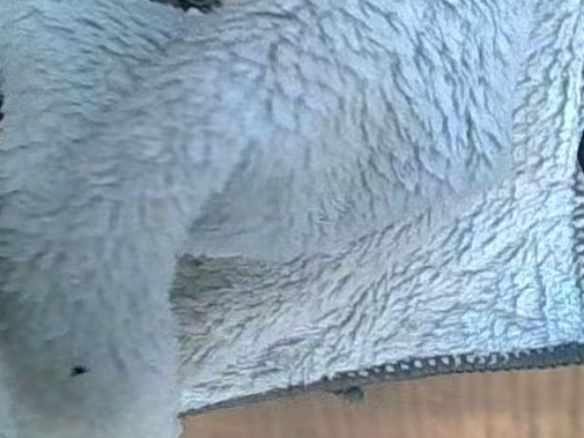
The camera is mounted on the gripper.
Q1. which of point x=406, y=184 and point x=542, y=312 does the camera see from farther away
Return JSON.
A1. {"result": "point x=542, y=312"}

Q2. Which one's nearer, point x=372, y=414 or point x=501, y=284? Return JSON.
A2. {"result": "point x=501, y=284"}

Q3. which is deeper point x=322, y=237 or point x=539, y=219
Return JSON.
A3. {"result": "point x=539, y=219"}

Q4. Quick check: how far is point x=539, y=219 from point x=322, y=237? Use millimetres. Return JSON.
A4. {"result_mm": 46}

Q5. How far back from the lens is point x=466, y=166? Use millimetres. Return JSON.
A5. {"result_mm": 119}

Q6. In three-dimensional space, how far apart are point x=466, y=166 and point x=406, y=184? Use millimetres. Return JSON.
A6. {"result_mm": 10}

